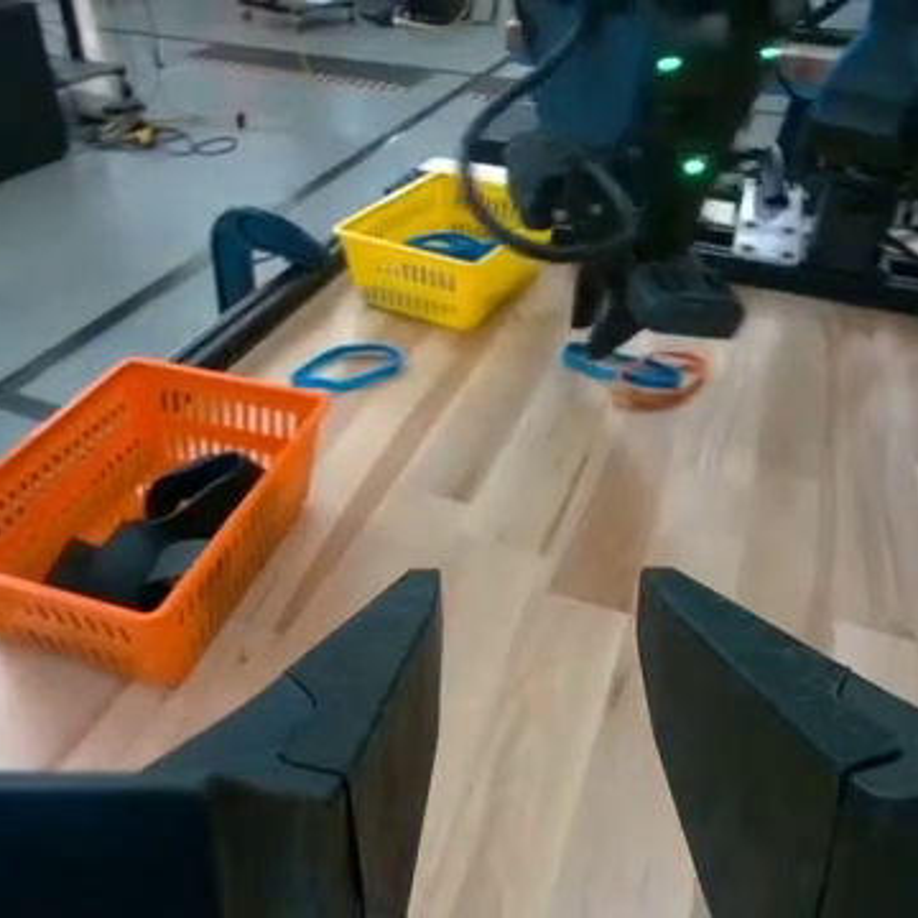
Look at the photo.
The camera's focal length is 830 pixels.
### How wide is the orange basket near column 159, row 416, so I know how far to open the claw in centimetres? Roughly is fine. Just the number.
12

### Compare the depth of the orange basket near column 159, row 416 and the yellow basket near column 414, row 281. Which is farther?
yellow basket

